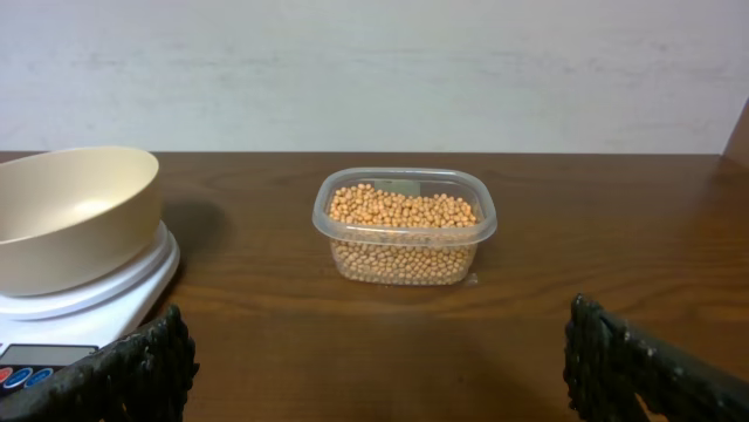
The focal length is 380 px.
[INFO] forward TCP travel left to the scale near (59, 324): 15 centimeters
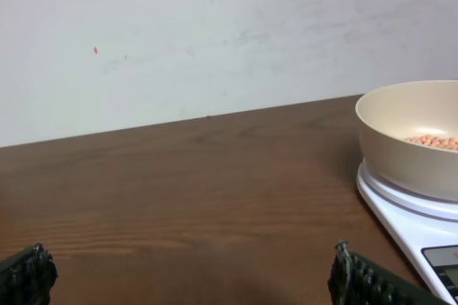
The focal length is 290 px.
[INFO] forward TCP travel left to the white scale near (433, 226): 14 centimeters
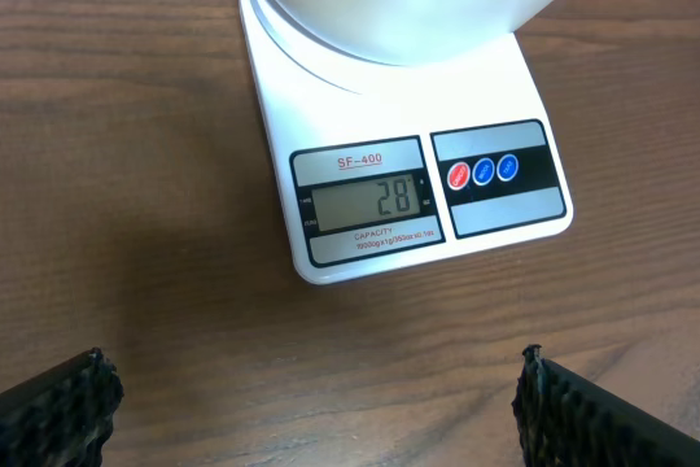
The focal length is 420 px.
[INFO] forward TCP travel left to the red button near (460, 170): 14 centimeters
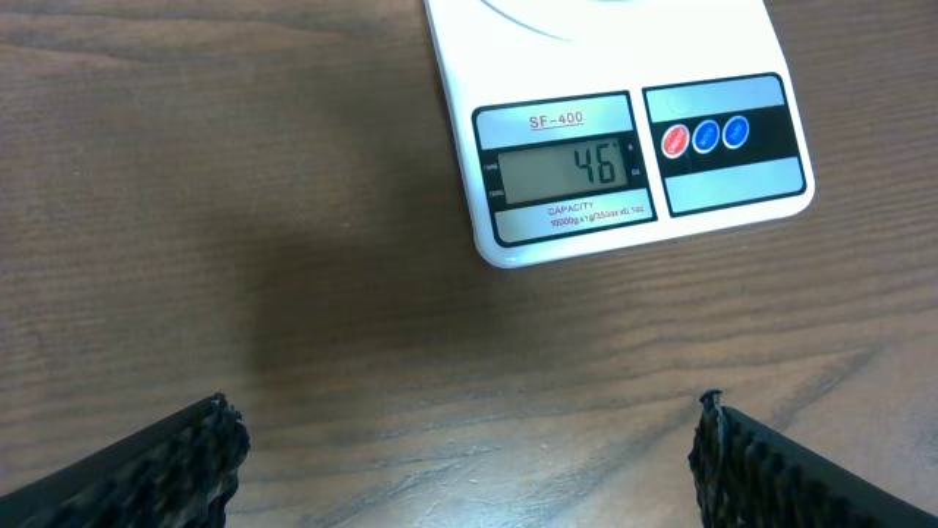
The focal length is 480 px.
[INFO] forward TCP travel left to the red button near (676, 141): 13 centimeters
